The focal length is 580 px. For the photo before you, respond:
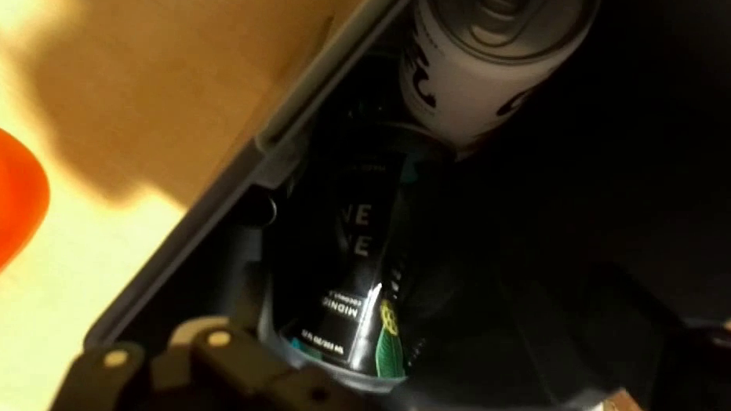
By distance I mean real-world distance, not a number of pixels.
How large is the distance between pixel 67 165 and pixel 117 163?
0.05m

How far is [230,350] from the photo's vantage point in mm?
109

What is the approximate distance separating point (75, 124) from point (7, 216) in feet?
0.34

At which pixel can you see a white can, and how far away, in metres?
[477, 85], 0.204 metres

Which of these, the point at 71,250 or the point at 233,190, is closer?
the point at 233,190

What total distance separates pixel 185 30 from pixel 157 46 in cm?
3.0

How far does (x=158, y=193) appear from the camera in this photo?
55.4 centimetres

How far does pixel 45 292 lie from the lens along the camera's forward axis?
60.4 centimetres

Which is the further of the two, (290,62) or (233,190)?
(290,62)

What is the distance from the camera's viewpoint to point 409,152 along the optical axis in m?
0.26

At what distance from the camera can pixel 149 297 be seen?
18.3 centimetres

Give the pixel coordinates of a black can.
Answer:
(348,295)

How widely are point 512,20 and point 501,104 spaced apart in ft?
0.12

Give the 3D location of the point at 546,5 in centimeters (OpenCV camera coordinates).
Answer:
(5.6, -6.3, 18.8)

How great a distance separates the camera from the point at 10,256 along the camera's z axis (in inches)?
18.54

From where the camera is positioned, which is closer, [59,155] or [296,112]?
[296,112]

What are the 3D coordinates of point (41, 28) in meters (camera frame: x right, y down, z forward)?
(-0.281, -0.154, 0.481)

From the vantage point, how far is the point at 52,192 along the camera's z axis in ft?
1.80

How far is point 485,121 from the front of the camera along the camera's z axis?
23.4 centimetres
